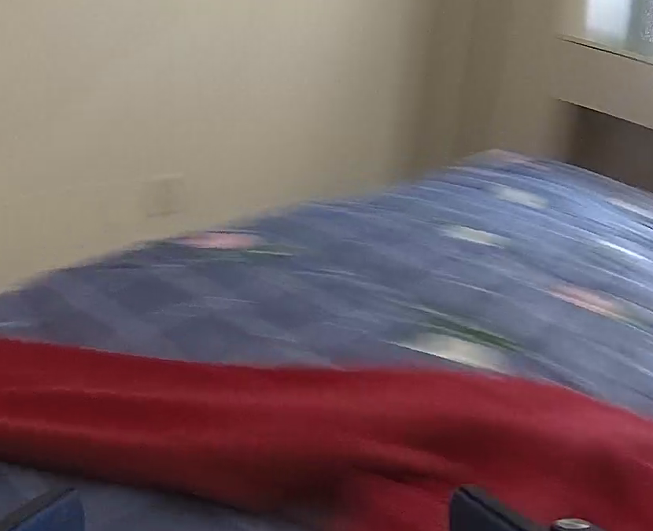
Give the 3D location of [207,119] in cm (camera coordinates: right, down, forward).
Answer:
(-28.9, -36.9, 142.0)

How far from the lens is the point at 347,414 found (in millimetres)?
290

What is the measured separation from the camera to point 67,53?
1.079 m

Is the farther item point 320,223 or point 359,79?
point 359,79

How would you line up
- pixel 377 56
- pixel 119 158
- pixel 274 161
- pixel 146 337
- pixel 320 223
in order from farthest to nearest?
pixel 377 56 > pixel 274 161 > pixel 119 158 > pixel 320 223 > pixel 146 337

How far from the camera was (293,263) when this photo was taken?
0.501 metres

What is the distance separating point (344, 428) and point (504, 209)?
564 mm

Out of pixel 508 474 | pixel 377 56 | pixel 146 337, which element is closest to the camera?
pixel 508 474

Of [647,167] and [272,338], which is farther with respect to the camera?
[647,167]

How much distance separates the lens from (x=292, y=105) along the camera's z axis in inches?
64.24

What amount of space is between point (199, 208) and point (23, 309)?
1.121 m

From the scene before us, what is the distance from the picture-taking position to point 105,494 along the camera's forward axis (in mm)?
239

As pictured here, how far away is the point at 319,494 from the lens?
253 mm

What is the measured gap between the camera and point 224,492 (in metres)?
0.245

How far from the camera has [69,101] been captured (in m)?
1.121

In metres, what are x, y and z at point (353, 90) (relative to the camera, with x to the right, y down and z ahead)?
(0.092, -0.555, 1.809)

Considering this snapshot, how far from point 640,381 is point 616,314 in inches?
4.66

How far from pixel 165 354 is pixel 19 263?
0.963 m

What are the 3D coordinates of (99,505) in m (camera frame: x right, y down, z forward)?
(-0.101, 0.105, 0.232)

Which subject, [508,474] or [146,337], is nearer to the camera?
[508,474]

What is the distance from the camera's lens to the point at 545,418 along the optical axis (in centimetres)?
31.2

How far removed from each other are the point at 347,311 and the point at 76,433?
0.229 m

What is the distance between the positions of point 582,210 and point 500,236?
0.915 ft
